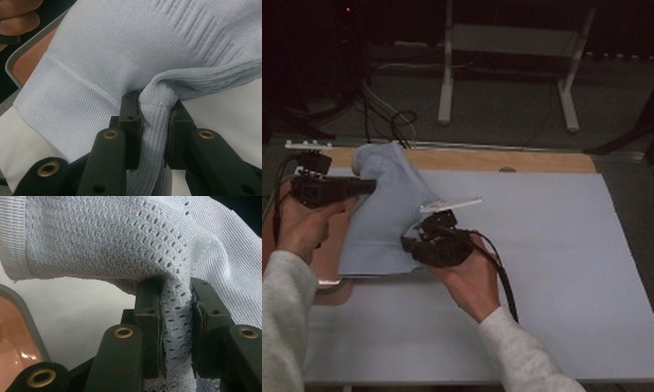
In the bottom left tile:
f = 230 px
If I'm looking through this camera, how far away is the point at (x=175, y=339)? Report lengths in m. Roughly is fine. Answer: 0.09 meters
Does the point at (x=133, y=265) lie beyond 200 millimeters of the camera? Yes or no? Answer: no
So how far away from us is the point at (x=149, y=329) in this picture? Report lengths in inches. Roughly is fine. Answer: 3 inches
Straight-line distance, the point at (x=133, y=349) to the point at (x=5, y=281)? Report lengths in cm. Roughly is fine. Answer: 27 centimeters
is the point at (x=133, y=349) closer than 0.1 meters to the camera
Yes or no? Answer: yes
